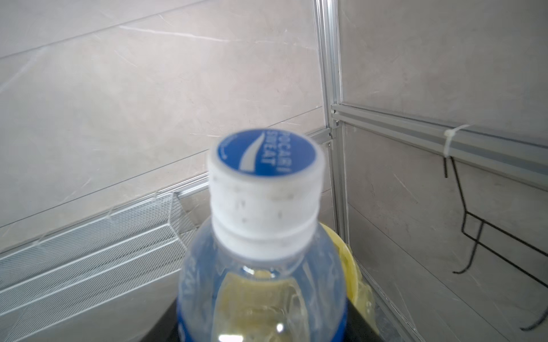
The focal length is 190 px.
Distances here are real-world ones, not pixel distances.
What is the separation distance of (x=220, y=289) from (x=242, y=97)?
1.384 ft

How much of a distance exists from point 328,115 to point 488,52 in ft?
0.96

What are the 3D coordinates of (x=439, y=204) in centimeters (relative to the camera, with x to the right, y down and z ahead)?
(29.7, 5.2, 32.0)

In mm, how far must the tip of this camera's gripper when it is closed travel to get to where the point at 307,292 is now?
30

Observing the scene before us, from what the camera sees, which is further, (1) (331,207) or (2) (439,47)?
(1) (331,207)

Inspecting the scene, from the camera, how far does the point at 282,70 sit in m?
0.44

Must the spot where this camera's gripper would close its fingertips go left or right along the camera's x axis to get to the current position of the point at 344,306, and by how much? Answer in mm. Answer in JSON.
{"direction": "right", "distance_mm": 29}

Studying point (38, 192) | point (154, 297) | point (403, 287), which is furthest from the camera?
point (154, 297)

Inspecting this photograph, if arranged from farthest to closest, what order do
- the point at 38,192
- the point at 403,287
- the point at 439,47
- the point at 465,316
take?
the point at 403,287, the point at 38,192, the point at 465,316, the point at 439,47

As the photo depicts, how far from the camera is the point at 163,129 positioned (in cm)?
42.5

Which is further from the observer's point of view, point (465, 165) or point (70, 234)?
point (70, 234)

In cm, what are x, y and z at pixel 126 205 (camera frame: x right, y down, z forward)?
(-32.0, 7.6, 45.2)

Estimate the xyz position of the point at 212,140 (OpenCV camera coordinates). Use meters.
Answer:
(-0.120, -0.068, 0.461)

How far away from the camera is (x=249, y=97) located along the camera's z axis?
445 millimetres

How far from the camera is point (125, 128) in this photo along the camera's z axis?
405mm

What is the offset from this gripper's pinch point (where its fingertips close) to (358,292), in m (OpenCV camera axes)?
(0.145, 0.120, 0.192)

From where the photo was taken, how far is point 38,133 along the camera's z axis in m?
0.37

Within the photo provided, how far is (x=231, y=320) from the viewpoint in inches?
2.46

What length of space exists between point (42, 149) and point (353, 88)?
25.68 inches

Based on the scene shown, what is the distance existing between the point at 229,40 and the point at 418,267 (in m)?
0.61

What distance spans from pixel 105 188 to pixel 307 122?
50.9 cm

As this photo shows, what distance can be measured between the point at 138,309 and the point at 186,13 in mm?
772

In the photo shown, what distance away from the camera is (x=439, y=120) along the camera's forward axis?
0.28 metres

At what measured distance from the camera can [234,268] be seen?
80 mm

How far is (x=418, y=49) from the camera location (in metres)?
0.27

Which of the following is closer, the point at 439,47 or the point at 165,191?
the point at 439,47

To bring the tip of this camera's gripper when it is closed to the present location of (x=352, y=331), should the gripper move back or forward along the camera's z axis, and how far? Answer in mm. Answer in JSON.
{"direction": "back", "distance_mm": 37}
